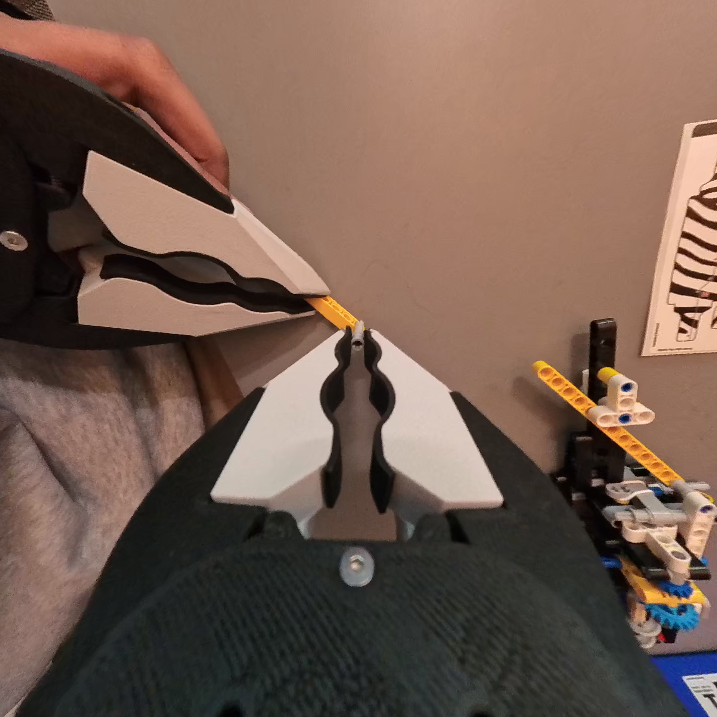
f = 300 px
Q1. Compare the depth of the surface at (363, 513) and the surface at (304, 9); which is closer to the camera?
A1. The surface at (304, 9).

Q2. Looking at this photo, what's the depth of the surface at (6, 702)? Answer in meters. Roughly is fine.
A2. ~0.16 m.

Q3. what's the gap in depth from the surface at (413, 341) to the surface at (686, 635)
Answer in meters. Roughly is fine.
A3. ~0.05 m.

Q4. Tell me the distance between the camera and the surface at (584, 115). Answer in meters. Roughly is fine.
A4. ~0.13 m.

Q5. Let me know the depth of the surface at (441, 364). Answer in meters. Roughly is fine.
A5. ~0.18 m.

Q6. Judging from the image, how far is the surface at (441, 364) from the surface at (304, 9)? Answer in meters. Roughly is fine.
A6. ~0.18 m.

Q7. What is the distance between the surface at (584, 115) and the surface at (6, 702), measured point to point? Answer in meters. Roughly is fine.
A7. ~0.40 m.

